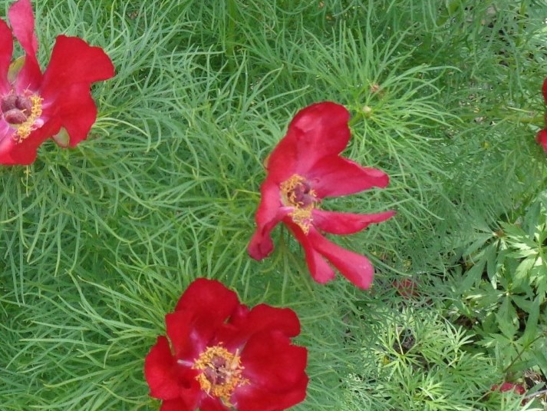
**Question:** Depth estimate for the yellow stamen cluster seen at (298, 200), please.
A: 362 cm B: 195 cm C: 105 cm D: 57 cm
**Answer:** D

